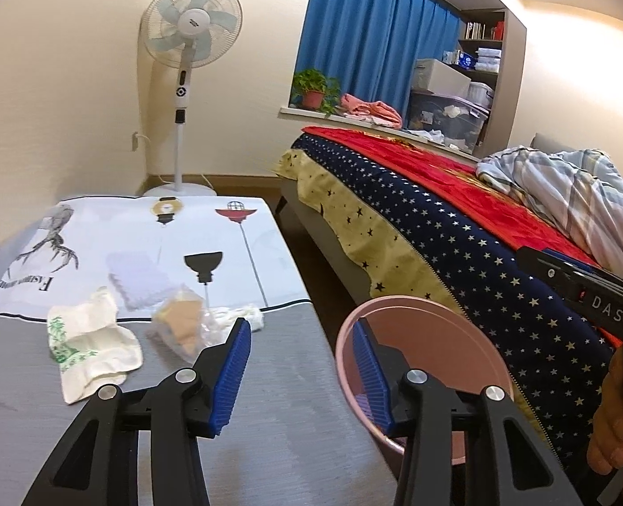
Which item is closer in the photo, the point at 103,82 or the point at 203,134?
the point at 103,82

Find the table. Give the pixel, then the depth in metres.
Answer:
[258,432], 0.182 metres

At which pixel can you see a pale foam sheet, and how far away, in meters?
[137,277], 0.302 meters

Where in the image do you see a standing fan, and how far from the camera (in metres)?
[189,49], 0.847 metres

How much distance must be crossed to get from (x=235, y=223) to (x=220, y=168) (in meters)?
1.166

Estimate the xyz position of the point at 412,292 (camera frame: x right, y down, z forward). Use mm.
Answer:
(185, 72, 476)

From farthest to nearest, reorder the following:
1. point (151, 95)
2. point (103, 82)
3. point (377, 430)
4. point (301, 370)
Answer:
point (151, 95) → point (103, 82) → point (301, 370) → point (377, 430)

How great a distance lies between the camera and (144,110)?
3.461ft

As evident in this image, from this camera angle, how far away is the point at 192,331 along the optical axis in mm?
218

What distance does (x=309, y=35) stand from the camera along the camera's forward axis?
1.690 m

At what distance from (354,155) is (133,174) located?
3.347 feet

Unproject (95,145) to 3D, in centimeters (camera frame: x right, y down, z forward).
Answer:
(-63.9, -32.6, 58.0)

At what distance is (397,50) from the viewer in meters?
1.912

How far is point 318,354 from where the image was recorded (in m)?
0.261

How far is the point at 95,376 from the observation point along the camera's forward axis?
6.57 inches

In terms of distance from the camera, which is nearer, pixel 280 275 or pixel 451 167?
pixel 280 275

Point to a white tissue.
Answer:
(240, 314)

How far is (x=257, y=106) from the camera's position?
1.352 m

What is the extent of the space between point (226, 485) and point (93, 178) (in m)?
0.850

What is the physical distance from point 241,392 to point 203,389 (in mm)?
169

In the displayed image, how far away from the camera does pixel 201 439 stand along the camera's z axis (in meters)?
0.165
